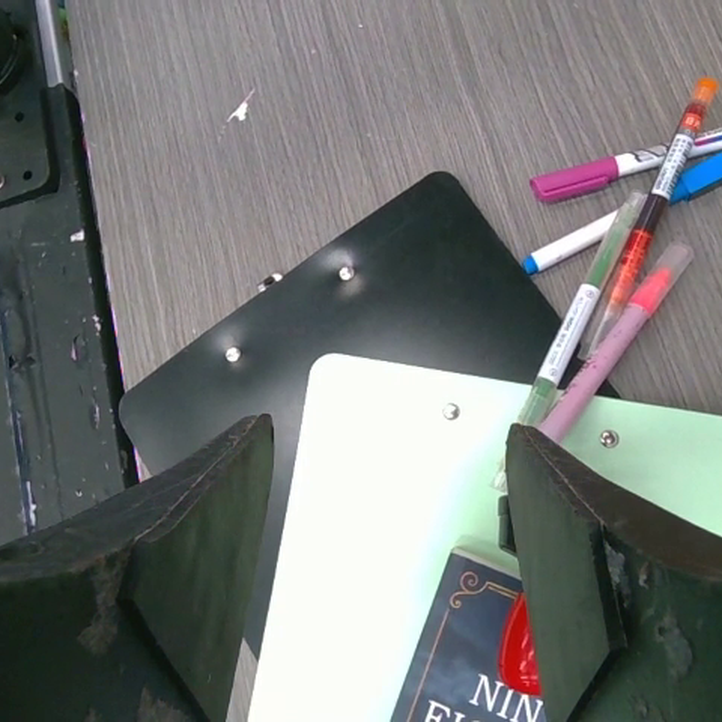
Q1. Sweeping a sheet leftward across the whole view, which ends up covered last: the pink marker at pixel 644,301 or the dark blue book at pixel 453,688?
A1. The dark blue book

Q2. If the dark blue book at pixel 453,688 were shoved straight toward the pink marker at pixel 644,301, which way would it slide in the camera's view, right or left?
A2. Right

